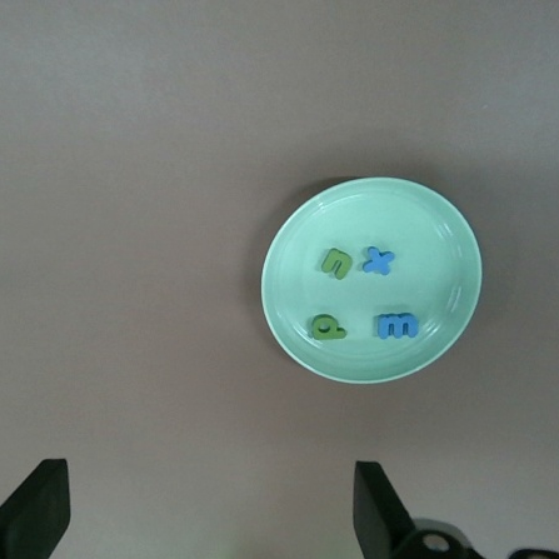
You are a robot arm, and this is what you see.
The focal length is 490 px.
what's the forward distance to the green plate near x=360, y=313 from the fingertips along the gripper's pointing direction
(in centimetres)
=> 32.0 centimetres
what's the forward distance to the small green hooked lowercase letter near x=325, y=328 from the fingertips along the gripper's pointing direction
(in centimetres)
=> 32.4 centimetres
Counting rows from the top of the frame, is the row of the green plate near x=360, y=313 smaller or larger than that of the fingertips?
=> smaller
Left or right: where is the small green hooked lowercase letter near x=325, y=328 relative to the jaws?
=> right
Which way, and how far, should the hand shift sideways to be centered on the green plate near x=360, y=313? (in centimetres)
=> 12.8 centimetres right
